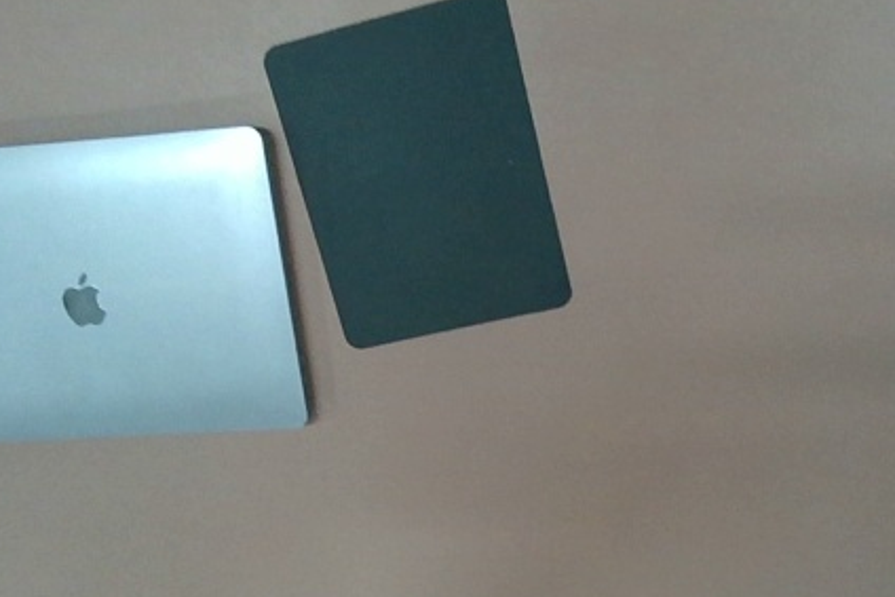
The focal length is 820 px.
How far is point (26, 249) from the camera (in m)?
0.57
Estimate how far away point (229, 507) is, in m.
0.63
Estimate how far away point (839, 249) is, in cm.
53.9
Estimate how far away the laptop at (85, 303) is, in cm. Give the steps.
Real size ≈ 21.3 cm
Edge pixels: (71, 141), (97, 435)
Apparent size = √((97 − 71)² + (435 − 141)²) = 295 px
Distance = focal length × real size / apparent size = 820 × 21.3 / 295 = 59.2 cm
